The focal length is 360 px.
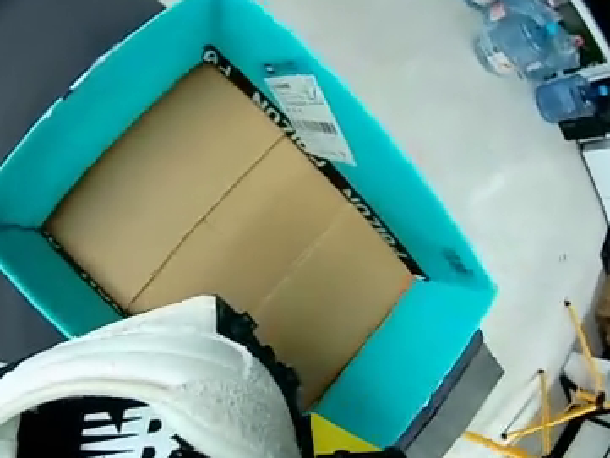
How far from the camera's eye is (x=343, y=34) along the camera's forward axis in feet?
4.424

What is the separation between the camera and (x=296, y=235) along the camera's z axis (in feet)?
1.363

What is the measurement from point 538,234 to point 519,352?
26.61 inches

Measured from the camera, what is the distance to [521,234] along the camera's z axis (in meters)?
1.660

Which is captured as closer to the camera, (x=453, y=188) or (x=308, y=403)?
(x=308, y=403)

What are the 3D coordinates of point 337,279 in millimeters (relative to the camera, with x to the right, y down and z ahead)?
(39, 61, 429)

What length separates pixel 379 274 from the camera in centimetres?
44.9

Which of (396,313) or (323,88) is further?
(396,313)

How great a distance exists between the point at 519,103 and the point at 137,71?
2.117 metres

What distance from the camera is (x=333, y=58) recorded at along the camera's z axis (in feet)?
4.347

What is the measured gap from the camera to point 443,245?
1.139 feet

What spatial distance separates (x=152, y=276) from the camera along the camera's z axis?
1.176ft

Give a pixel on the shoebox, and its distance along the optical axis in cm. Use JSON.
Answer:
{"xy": [213, 217], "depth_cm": 38.5}

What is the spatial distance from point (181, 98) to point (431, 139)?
1317 mm

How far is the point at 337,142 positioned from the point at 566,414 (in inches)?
84.83

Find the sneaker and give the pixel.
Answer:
(93, 435)

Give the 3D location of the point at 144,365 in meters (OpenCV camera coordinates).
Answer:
(-0.044, 0.036, 0.084)

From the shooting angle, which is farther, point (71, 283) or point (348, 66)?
point (348, 66)

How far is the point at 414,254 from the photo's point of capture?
0.411 metres
